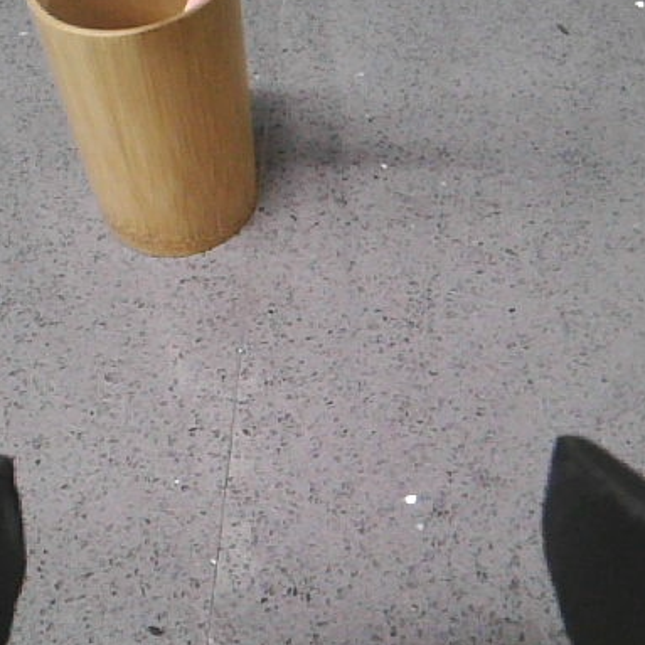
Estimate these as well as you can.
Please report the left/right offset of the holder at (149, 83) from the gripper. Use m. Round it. Left by 0.05 meters.
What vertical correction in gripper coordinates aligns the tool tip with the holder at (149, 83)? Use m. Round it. Up by 0.03 meters.
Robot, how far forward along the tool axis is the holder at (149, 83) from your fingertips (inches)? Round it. About 9 inches.
